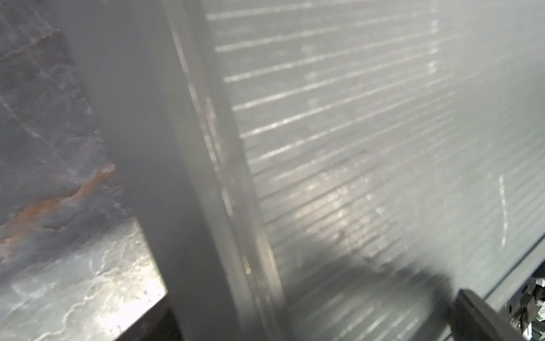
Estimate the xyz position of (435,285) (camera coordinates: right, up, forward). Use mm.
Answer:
(50, -33, 82)

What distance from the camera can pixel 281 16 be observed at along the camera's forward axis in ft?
0.15

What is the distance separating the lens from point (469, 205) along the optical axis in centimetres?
8.1

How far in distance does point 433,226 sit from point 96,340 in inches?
5.98

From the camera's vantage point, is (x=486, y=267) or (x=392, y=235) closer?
(x=392, y=235)

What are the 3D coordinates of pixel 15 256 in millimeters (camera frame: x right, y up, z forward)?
(-99, -31, 130)

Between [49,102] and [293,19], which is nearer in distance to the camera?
[293,19]

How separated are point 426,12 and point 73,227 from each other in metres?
0.15

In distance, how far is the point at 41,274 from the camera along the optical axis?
0.13 meters

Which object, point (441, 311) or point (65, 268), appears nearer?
point (441, 311)

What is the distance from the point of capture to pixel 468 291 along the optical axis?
0.09 metres

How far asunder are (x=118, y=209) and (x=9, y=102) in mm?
54

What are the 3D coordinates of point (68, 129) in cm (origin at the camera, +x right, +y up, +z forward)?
(-8.2, 1.6, 12.8)

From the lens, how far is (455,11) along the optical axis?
0.199 feet

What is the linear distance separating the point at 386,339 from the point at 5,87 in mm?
155

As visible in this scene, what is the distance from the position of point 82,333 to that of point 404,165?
0.503ft

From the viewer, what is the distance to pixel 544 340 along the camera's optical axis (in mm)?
334

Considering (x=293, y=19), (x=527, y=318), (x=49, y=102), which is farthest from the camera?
(x=527, y=318)

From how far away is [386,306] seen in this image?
0.07 meters

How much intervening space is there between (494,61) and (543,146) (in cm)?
5.1

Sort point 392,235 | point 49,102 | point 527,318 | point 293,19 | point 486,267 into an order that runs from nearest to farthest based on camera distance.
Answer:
1. point 293,19
2. point 392,235
3. point 486,267
4. point 49,102
5. point 527,318

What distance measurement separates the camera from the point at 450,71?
6.4cm

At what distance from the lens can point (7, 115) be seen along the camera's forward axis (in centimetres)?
12.1
